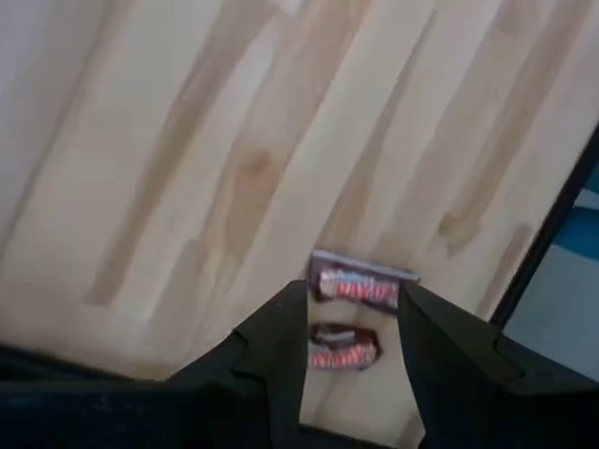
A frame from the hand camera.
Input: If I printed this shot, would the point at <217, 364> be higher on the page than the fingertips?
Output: No.
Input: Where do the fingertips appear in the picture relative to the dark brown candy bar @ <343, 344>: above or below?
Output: Above.
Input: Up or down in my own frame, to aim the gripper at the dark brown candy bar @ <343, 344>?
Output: Down.
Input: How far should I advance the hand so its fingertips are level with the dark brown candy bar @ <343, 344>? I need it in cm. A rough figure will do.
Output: Roughly 17 cm.
